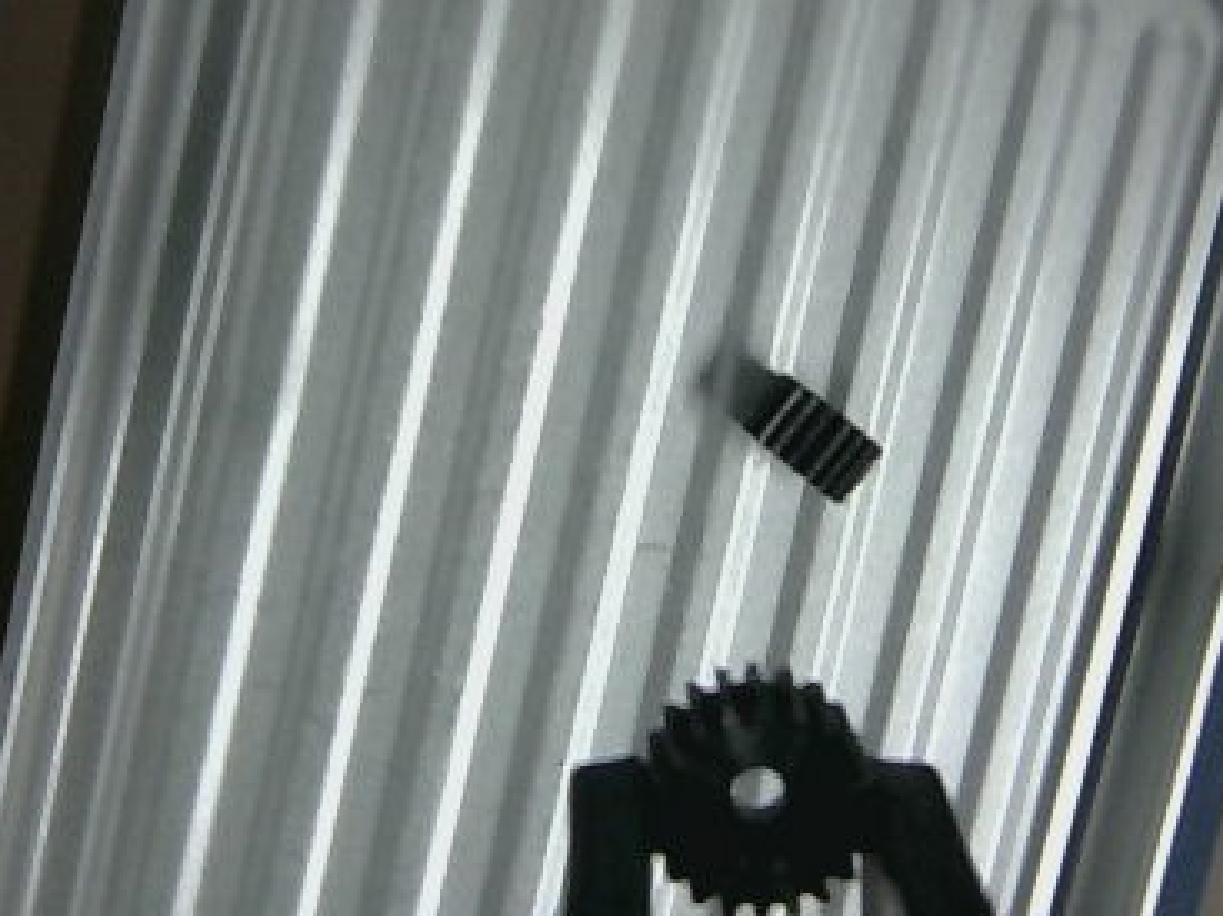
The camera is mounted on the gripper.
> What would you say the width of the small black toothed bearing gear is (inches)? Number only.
0.8
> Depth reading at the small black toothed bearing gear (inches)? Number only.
6.0
